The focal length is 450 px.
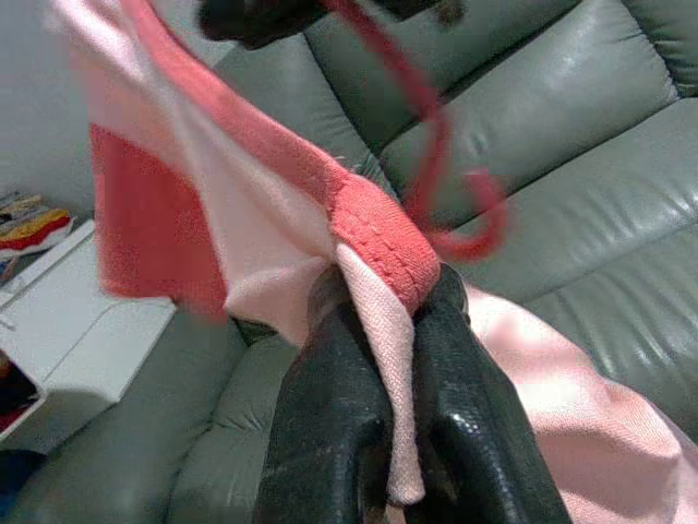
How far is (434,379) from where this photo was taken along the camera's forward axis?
0.060m

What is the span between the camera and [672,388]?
43.9 centimetres

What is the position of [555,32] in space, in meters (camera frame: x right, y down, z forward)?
(0.388, -0.434, 0.837)

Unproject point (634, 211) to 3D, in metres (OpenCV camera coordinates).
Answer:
(0.395, -0.068, 0.615)

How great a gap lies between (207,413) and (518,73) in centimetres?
89.6

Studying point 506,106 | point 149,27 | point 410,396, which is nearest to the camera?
point 410,396

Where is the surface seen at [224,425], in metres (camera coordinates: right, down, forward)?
(-0.241, 0.310, 0.823)

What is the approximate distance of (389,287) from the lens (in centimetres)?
6.7

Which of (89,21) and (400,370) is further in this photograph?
(89,21)

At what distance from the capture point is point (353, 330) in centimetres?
6.6

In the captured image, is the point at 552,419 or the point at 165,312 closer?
the point at 552,419

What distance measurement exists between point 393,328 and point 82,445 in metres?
0.953

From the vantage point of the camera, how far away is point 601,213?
2.122ft

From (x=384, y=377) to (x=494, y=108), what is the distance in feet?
2.922

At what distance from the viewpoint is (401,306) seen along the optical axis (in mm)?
67

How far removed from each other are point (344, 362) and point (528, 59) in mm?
946

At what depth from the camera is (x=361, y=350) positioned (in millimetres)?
64

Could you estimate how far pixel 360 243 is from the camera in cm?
7.0

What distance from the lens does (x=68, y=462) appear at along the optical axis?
0.793 m

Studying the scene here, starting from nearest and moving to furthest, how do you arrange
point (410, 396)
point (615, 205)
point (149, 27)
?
point (410, 396) < point (149, 27) < point (615, 205)

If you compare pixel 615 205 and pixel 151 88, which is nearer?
pixel 151 88

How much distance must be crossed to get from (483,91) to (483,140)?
0.106 meters
